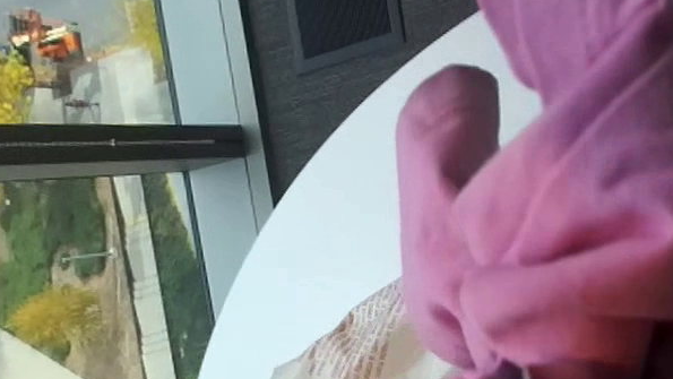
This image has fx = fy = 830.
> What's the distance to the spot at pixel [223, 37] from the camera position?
167.5 centimeters
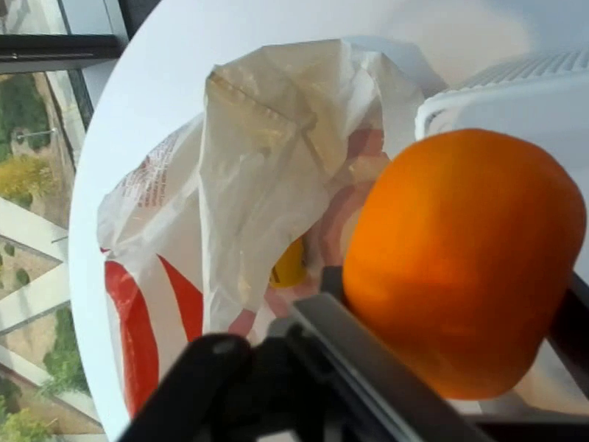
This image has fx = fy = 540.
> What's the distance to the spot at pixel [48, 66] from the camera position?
143.3 centimeters
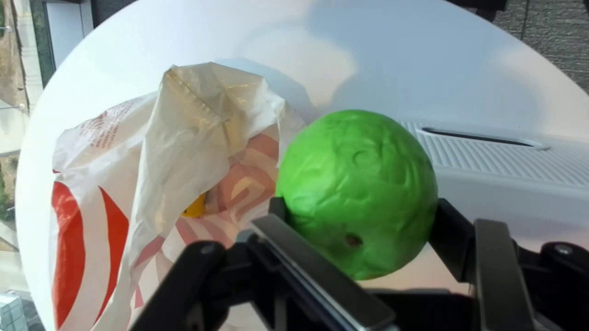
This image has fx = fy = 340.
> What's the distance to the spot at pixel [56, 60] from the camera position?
141.3 centimeters
